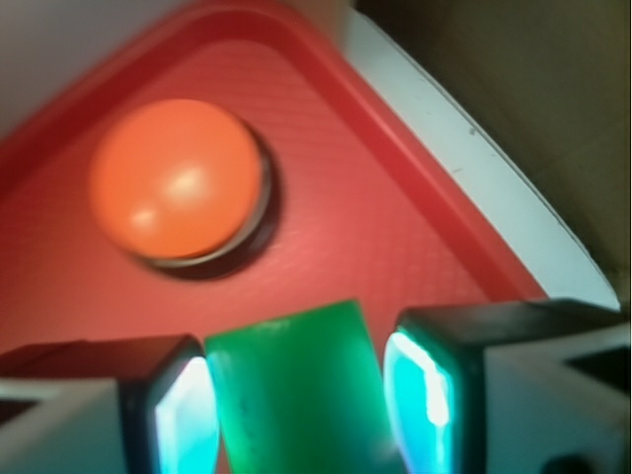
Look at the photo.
How far away does the spot at (479,190) sit from the point where this was shot?
Options: 17.8 cm | 28.8 cm
17.8 cm
farther from camera: the spot at (224,212) or the spot at (536,84)?
Options: the spot at (224,212) | the spot at (536,84)
the spot at (536,84)
depth from camera for the spot at (310,130)
Options: 10.1 cm | 17.4 cm | 30.0 cm | 5.8 cm
17.4 cm
From where the camera sits, does the spot at (472,50) lie nearer than the spot at (575,72)?
Options: Yes | No
No
